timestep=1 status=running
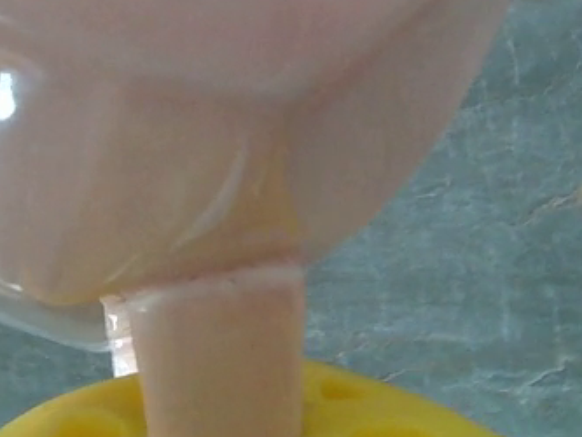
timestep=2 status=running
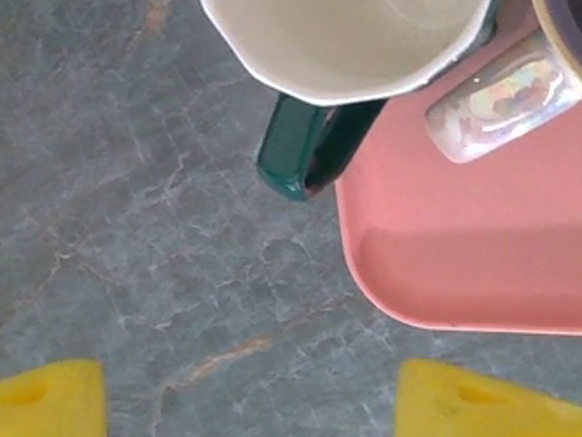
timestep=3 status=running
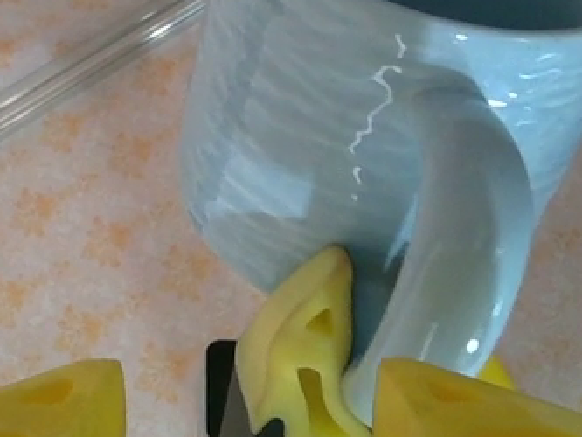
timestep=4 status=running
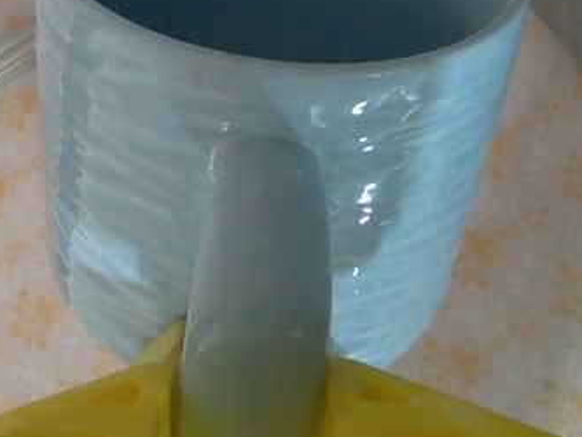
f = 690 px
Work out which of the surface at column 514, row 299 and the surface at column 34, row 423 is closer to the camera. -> The surface at column 34, row 423.
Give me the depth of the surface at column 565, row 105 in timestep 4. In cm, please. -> Around 60.2 cm.
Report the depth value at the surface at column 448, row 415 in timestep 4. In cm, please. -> Around 7.7 cm.
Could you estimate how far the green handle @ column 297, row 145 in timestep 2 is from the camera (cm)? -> Around 19.6 cm.
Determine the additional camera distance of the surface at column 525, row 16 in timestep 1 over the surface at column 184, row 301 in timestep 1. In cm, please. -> Around 25.9 cm.
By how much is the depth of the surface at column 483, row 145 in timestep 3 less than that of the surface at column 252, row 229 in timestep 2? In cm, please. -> 21.7 cm.
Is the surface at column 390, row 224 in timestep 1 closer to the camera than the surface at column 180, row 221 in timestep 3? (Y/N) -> Y.
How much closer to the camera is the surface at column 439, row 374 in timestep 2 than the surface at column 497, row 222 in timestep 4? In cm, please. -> 50.4 cm.
